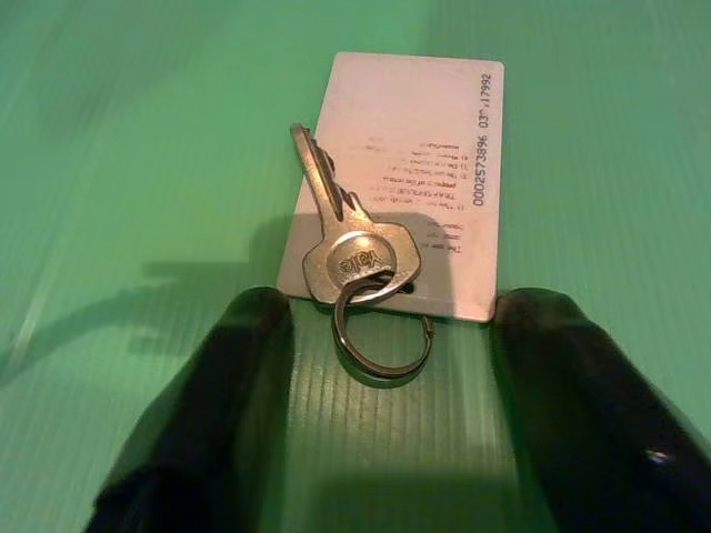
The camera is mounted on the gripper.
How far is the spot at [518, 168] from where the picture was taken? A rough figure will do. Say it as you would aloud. five inches
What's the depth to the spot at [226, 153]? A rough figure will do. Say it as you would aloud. five inches
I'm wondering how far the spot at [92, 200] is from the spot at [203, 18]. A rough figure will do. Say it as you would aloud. three inches
